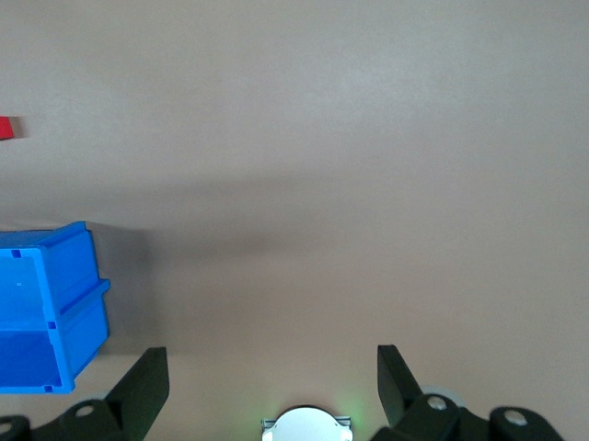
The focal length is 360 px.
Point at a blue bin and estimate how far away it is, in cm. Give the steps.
Position in the image: (53, 328)
Endpoints: (54, 230), (54, 392)
Apparent size = 392 − 230 = 162 px
Physical size ≈ 26.0 cm
Depth = focal length × physical size / apparent size = 360 × 26.0 / 162 = 57.8 cm
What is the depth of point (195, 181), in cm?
62.0
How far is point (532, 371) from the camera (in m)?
0.694
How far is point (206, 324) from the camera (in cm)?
69.3
